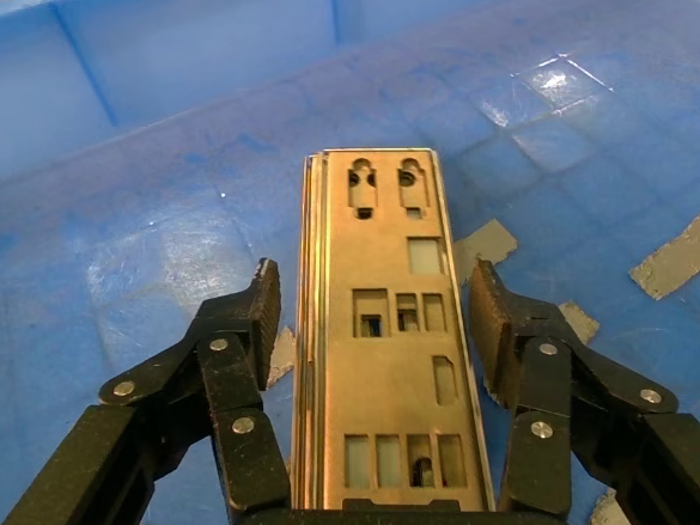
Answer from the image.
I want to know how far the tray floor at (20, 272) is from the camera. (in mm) 259 mm
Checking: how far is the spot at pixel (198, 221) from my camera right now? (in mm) 268 mm
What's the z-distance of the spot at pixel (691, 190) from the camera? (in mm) 255 mm
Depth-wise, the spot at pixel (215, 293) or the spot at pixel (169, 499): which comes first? the spot at pixel (169, 499)
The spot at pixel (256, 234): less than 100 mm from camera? no
